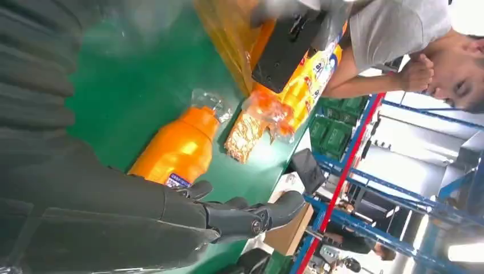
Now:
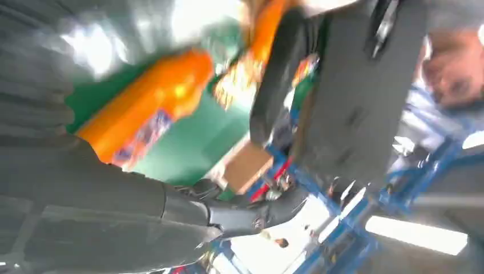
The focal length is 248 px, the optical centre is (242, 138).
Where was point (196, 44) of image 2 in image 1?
[196, 103]
